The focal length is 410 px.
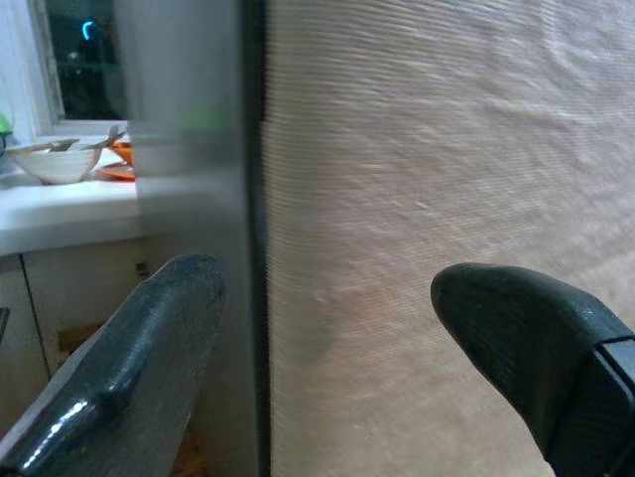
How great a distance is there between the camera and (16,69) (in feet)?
2.79

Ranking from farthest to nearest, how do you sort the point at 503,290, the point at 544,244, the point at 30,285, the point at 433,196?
the point at 30,285 > the point at 544,244 > the point at 433,196 > the point at 503,290

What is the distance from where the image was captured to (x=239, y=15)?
0.13 meters

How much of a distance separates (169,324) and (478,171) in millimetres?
126

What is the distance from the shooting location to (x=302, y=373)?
0.495 ft

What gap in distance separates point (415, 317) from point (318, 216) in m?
0.06

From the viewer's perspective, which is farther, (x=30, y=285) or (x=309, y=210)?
(x=30, y=285)

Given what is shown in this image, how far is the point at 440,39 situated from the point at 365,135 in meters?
0.04

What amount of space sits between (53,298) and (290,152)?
0.59 m

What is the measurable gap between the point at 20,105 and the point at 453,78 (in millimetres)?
1053

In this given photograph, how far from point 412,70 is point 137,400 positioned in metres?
0.11

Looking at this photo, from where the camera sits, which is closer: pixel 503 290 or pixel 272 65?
pixel 503 290

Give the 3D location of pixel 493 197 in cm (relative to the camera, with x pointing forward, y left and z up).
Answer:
(16.0, -6.9, 1.6)

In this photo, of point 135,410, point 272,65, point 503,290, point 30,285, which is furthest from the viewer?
point 30,285

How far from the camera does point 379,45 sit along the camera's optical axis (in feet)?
0.38

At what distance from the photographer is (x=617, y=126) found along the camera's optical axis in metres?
0.19

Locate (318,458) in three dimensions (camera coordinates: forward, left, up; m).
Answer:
(0.165, 0.001, -0.092)

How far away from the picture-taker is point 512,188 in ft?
0.54

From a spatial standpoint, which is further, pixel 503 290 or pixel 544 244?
pixel 544 244

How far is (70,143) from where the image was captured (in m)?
0.78

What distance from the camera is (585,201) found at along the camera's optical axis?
0.653 ft

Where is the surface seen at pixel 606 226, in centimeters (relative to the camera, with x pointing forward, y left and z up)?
(21.9, -15.7, 0.6)

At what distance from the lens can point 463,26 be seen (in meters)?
0.13
